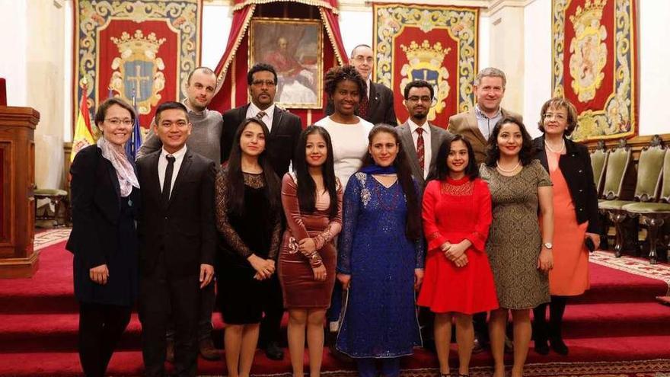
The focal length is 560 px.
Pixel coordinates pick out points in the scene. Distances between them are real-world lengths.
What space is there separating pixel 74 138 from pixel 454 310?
21.1 feet

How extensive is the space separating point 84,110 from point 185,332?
6.03m

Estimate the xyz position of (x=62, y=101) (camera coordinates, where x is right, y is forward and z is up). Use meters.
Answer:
(-3.86, 7.94, 1.23)

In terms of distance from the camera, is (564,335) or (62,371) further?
(564,335)

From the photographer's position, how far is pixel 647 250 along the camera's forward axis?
5.43 meters

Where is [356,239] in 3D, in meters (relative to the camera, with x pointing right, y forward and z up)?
(0.11, 2.86, -0.26)

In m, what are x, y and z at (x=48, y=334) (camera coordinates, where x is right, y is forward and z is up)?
(-1.68, 3.28, -0.86)

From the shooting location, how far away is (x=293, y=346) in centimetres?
276

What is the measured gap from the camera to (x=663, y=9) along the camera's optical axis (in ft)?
18.7

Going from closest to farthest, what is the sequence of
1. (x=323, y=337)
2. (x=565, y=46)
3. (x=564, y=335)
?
(x=323, y=337) → (x=564, y=335) → (x=565, y=46)

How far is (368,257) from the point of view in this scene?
2.83 metres

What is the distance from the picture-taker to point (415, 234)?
2840mm

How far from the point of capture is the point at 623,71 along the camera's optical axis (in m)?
6.21

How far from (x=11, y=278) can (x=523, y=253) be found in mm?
3435

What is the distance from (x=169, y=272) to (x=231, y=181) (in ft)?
1.63

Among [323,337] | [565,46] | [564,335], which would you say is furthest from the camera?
[565,46]

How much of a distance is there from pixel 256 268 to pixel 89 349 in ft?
2.67

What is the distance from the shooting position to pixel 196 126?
125 inches

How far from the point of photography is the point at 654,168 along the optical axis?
561 centimetres

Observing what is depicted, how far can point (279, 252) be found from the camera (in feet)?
8.95

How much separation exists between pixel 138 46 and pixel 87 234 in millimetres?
6391

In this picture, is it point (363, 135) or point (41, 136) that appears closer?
point (363, 135)

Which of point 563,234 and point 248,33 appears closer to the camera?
point 563,234
